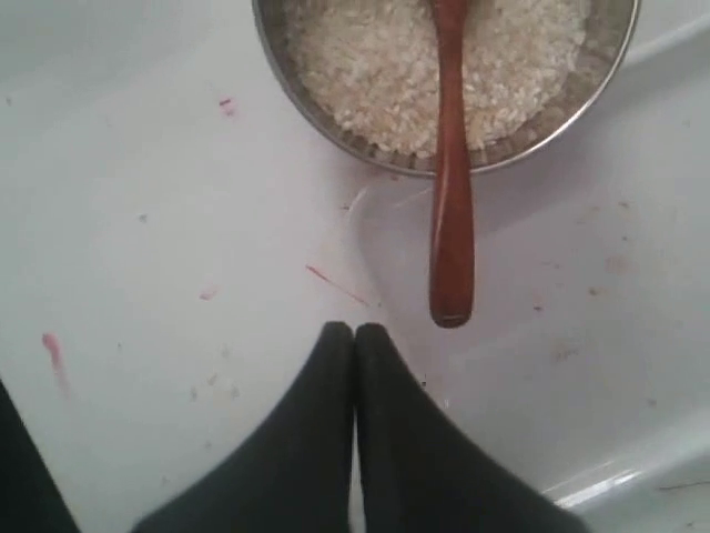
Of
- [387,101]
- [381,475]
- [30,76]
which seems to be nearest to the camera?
[381,475]

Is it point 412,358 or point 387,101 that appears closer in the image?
point 387,101

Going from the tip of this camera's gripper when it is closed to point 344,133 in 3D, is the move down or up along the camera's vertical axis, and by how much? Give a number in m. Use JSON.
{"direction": "up", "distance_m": 0.071}

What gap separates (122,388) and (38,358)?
0.141 ft

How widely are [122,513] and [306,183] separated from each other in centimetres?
18.7

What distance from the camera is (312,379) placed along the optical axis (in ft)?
0.305

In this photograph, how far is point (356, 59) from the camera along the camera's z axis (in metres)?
0.202

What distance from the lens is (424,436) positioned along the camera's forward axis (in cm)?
7.7

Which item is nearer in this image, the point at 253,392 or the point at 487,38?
the point at 487,38

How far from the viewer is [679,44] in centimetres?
27.8

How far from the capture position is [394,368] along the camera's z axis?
0.319ft

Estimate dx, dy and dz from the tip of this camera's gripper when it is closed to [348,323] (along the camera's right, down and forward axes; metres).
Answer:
(-0.002, 0.010, 0.156)

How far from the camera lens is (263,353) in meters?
0.274

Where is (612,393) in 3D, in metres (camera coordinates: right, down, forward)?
(0.133, 0.078, 0.284)

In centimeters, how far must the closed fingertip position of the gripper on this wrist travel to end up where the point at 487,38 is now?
15.1

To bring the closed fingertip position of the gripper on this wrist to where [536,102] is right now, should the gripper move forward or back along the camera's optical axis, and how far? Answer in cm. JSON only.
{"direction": "forward", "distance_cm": 9.1}

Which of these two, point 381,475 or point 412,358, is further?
point 412,358

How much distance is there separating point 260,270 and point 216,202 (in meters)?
0.040

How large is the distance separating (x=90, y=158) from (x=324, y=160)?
0.113 meters

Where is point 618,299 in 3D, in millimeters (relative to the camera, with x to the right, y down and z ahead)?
(136, 29, 282)

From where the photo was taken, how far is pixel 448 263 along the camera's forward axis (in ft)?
0.610

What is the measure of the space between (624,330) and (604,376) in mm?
26

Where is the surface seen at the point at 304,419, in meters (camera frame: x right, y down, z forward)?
(-0.007, 0.026, 0.081)

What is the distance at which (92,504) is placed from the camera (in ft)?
0.896

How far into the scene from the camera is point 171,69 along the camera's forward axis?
0.877ft

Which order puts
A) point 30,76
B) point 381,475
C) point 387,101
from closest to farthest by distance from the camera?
point 381,475 → point 387,101 → point 30,76

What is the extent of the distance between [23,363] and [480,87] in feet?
0.813
